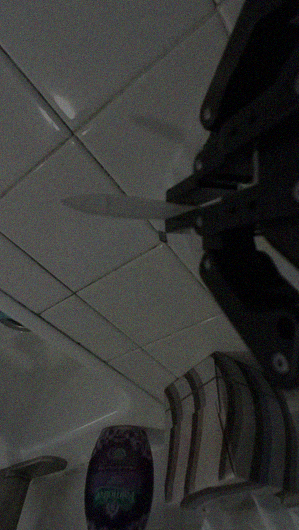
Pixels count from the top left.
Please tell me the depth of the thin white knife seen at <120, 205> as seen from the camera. 16.5 cm
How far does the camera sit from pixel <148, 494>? 43.9 cm
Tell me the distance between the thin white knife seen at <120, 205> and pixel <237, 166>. 7.2 cm
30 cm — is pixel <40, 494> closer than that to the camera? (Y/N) N
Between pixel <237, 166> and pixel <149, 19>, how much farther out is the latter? 6.5 cm
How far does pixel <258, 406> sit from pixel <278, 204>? 33.1 cm
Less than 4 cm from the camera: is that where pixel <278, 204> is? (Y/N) N
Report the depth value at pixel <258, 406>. 34.2 cm
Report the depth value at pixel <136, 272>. 29.7 cm
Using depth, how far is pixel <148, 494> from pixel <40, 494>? 35.5 cm
